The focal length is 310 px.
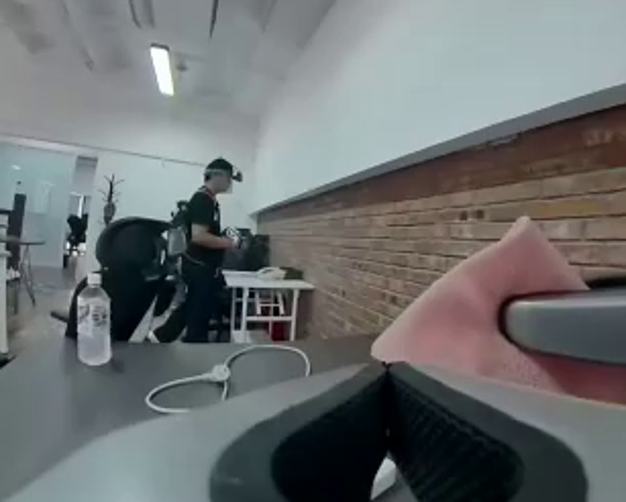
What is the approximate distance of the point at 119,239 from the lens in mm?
908

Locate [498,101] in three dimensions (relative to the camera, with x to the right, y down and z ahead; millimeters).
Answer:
(494, -406, 673)

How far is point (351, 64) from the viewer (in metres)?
1.673

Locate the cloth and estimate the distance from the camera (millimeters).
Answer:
[484,305], 130 millimeters

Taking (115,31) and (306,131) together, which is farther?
(115,31)

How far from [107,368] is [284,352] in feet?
1.526

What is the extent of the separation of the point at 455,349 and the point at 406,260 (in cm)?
120.3

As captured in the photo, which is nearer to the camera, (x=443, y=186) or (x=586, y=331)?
(x=586, y=331)

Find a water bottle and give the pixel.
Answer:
(94, 323)

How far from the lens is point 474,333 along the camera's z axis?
0.131 m

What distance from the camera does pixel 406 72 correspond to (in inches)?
43.73

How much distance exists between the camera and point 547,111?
0.547 m

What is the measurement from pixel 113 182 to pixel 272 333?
165.98 inches

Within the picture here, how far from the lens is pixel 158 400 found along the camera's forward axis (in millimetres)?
567

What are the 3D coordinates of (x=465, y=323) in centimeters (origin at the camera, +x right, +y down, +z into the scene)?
(7.1, 3.6, 13.3)

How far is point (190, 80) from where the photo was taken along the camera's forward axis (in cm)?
422.0

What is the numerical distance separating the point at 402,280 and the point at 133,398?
3.494 feet

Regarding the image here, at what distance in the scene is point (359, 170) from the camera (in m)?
1.461

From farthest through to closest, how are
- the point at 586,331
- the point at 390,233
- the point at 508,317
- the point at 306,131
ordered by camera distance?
the point at 306,131 → the point at 390,233 → the point at 508,317 → the point at 586,331
